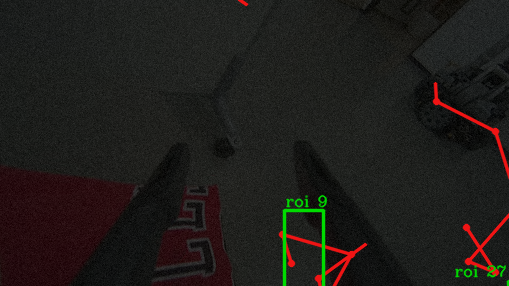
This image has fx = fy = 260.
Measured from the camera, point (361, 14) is 124 in away.
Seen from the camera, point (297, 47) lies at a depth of 67 in.
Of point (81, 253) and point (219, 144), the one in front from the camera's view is point (81, 253).
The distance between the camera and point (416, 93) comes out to 85 in.
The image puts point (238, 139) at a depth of 31 in.
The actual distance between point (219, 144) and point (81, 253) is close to 25 in.
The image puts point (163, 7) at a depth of 20 in.
